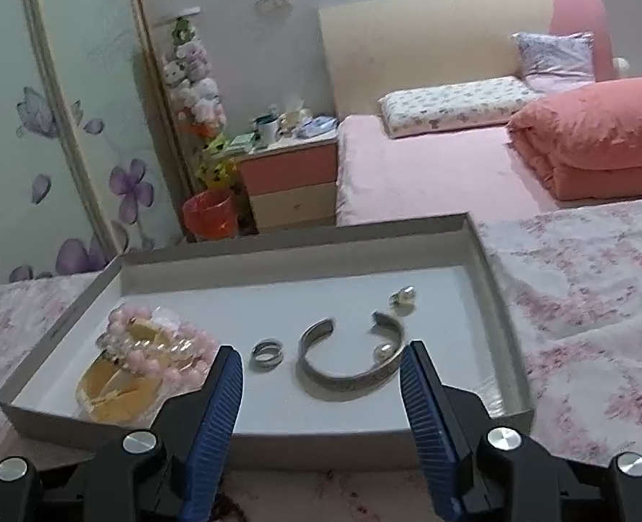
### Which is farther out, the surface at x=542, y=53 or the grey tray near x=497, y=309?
The surface at x=542, y=53.

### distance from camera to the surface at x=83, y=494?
Roughly 6.5cm.

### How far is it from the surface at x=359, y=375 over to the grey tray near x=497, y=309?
Roughly 9.2cm.

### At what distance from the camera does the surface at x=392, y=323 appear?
Roughly 28.5cm.

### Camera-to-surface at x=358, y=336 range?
Roughly 29.4cm.

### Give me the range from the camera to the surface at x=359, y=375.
Roughly 24.9cm.

